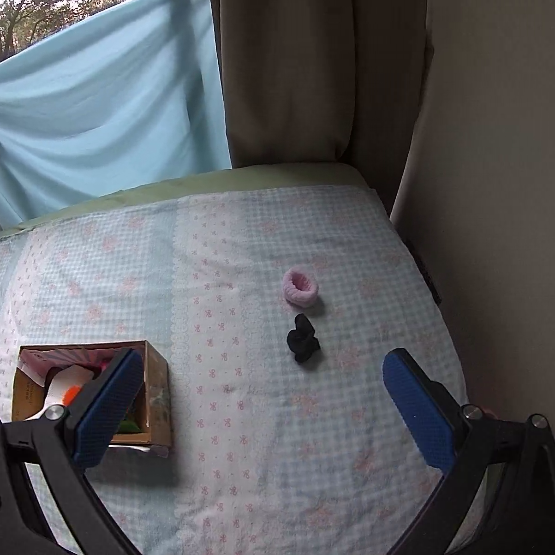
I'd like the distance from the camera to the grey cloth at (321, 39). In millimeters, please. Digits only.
499
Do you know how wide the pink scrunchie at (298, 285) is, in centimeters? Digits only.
7.1
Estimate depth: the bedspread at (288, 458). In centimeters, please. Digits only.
38.0
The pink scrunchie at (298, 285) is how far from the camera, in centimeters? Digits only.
54.1
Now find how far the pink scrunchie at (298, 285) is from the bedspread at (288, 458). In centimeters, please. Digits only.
31.7
